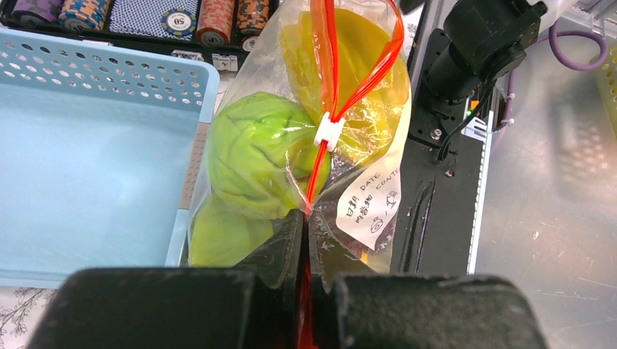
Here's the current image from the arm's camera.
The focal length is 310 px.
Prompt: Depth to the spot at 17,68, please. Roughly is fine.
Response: approx. 31 cm

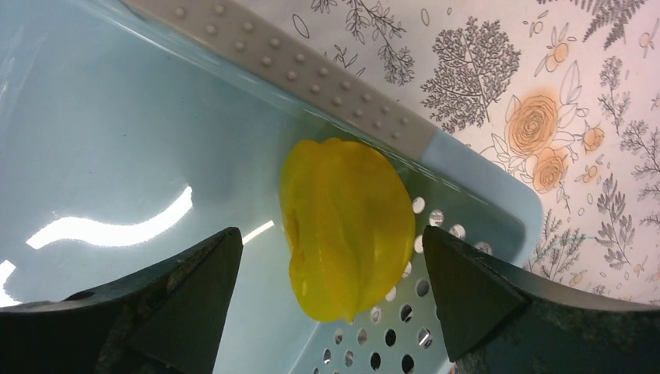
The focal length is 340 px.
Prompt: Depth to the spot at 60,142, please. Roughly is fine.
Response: approx. 14 cm

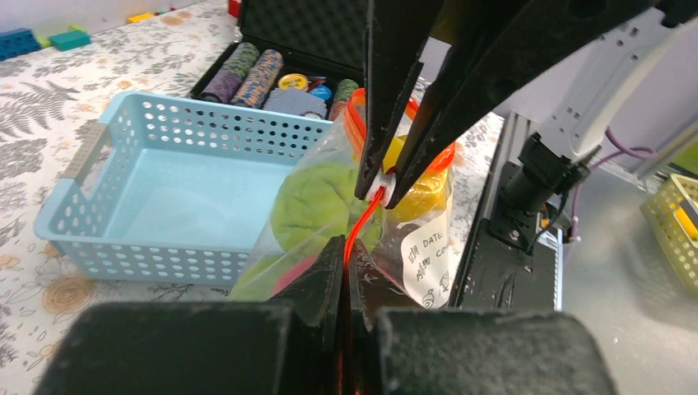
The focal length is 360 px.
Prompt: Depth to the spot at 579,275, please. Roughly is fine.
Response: approx. 51 cm

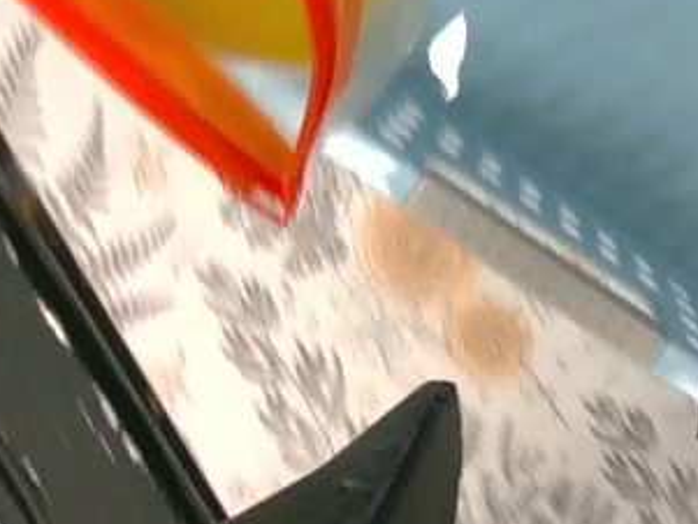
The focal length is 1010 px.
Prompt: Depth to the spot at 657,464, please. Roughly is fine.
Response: approx. 36 cm

